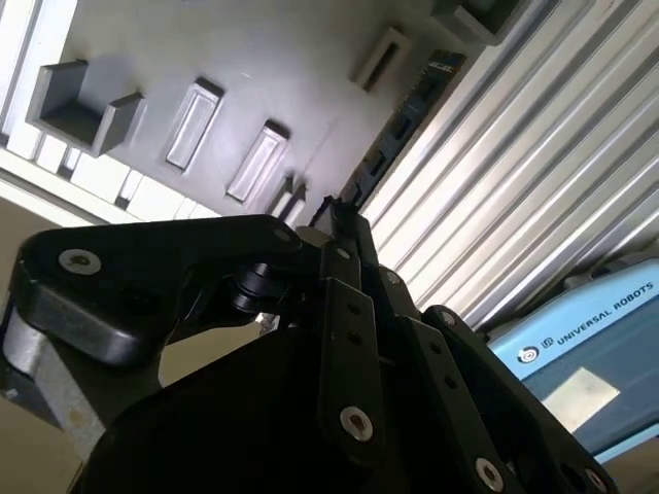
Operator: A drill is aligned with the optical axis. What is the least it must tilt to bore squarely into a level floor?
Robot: 30°
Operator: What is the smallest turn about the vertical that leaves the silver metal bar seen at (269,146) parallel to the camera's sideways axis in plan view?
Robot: 57°
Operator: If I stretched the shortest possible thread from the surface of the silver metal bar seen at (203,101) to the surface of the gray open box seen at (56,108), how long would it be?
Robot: 0.021 m
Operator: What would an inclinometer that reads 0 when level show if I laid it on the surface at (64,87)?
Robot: 87°
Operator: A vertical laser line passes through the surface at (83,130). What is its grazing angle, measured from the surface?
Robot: 5°
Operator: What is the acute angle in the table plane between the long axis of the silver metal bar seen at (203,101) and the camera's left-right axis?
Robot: 57°
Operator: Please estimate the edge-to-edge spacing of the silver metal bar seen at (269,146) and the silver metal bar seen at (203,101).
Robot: 0.027 m
